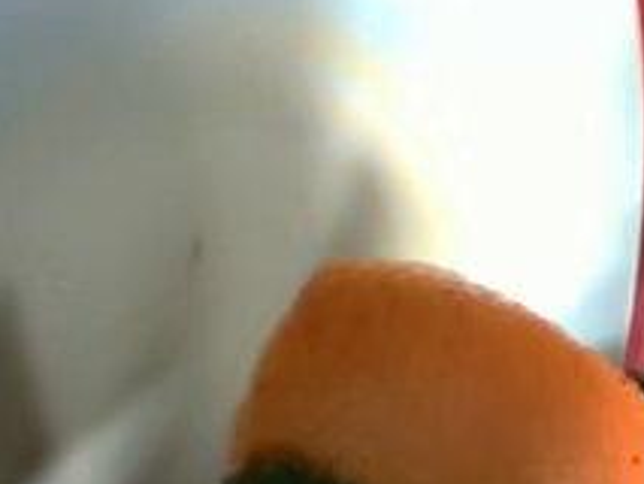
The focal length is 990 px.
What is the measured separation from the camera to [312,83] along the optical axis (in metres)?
0.127

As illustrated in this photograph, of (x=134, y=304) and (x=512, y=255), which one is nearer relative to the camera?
(x=134, y=304)

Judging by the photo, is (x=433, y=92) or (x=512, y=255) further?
(x=512, y=255)

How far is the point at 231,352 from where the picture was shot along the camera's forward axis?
0.127 meters

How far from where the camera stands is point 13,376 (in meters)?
0.101

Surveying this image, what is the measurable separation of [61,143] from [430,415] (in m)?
0.046

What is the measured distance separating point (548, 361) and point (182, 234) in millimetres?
50

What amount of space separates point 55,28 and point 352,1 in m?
0.045

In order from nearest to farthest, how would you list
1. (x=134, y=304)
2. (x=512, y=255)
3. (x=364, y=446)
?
(x=364, y=446), (x=134, y=304), (x=512, y=255)

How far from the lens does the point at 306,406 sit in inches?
3.11

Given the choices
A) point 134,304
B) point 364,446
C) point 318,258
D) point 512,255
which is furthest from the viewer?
point 512,255

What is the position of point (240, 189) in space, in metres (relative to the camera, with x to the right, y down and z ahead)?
(-0.009, -0.006, 0.120)

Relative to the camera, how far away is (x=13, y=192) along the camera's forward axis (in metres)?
0.096

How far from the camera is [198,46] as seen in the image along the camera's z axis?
10.9 cm

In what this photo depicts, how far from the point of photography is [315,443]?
3.03 inches

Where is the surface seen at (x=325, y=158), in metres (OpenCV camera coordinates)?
(0.001, -0.011, 0.132)

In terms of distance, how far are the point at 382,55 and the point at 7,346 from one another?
0.065 metres

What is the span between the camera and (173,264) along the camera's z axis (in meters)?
0.115

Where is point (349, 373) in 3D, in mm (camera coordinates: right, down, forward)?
(2, 10, 79)

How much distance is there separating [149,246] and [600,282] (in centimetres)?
9.6

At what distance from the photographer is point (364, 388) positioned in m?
0.079

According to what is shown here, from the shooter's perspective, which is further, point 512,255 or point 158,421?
point 512,255

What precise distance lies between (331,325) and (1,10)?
0.040m
